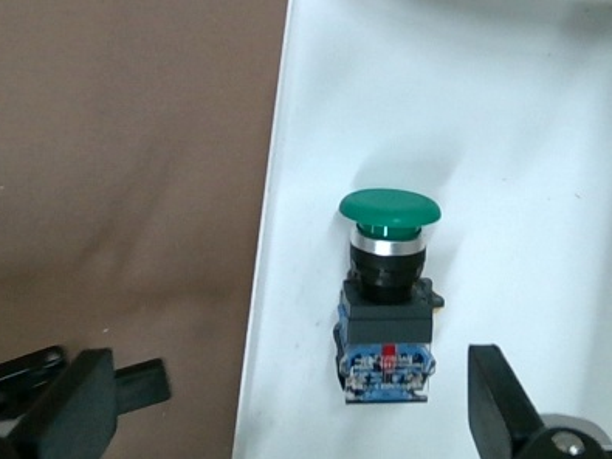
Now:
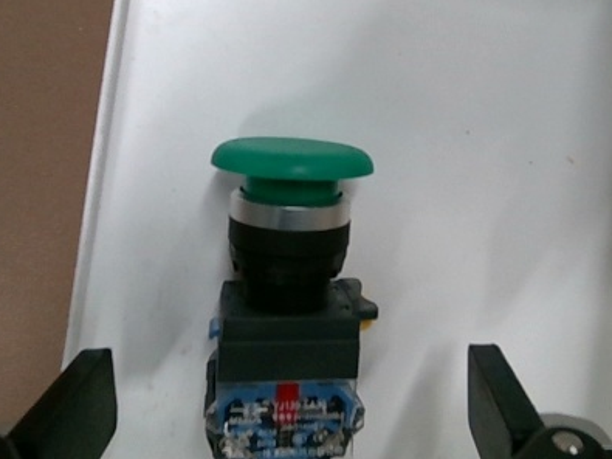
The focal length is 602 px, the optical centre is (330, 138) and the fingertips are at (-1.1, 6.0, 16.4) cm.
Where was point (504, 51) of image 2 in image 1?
[532, 122]
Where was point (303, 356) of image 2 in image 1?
[397, 329]
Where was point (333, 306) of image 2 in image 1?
[415, 298]
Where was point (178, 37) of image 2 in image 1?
[314, 124]
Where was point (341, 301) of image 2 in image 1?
[420, 295]
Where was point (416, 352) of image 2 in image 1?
[469, 323]
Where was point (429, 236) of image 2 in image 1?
[480, 249]
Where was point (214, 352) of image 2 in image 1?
[340, 325]
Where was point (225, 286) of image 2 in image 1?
[345, 283]
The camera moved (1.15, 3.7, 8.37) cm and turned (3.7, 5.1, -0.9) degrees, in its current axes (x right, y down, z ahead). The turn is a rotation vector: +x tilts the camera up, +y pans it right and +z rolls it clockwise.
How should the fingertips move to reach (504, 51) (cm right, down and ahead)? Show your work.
Match in image 1: (532, 122)
Lens distortion: small
With the camera's turn undone = (532, 122) rotated by (-3.7, -5.1, 0.9) degrees = (474, 164)
Parallax in y = 164 − 51 = 113 px
Pixels from centre = 164 − 138 = 26 px
Depth = (focal length × move down − pixels from centre × move ahead) ÷ parallax = (602 × 3.7 − 26 × 8.37) ÷ 113 = (2227.4 − 217.62) ÷ 113 = 2009.78 ÷ 113 = 17.8 cm
Right of the camera = (x − centre x) × depth ÷ focal length = (504 − 330) × 17.8 ÷ 602 = 5.1 cm
Down from the camera = (y − centre y) × depth ÷ focal length = (51 − 138) × 17.8 ÷ 602 = -2.6 cm
Offset = (right, down, depth) − fingertips = (5.1, -2.6, 17.8) − (-1.1, 6.0, 16.4) = (6.2, -8.6, 1.4) cm
Between the fingers? no
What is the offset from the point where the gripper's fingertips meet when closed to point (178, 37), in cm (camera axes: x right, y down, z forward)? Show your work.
Match in image 1: (314, 124)
Lens distortion: small
With the camera's turn undone = (314, 124) rotated by (-3.7, -5.1, 0.9) degrees = (260, 162)
Parallax in y = 162 − 37 = 125 px
Pixels from centre = 162 − 138 = 24 px
Depth = (focal length × move down − pixels from centre × move ahead) ÷ parallax = (602 × 3.7 − 24 × 8.37) ÷ 125 = (2227.4 − 200.88) ÷ 125 = 2026.52 ÷ 125 = 16.2 cm
Right of the camera = (x − centre x) × depth ÷ focal length = (178 − 330) × 16.2 ÷ 602 = -4.1 cm
Down from the camera = (y − centre y) × depth ÷ focal length = (37 − 138) × 16.2 ÷ 602 = -2.7 cm
Offset = (right, down, depth) − fingertips = (-4.1, -2.7, 16.2) − (-1.1, 6.0, 16.4) = (-3.0, -8.7, -0.2) cm
Between the fingers? no
